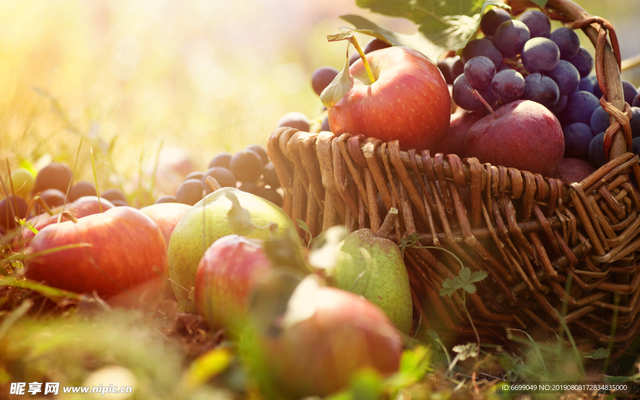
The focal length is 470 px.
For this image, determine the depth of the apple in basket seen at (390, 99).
Maybe 28 centimeters.
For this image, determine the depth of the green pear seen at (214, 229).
Maybe 26 centimeters.
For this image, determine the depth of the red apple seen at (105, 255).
Maybe 23 centimeters.
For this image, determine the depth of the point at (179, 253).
Maybe 26 centimeters.
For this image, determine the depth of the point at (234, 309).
Maybe 21 centimeters.
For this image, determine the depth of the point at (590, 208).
Maybe 26 centimeters.
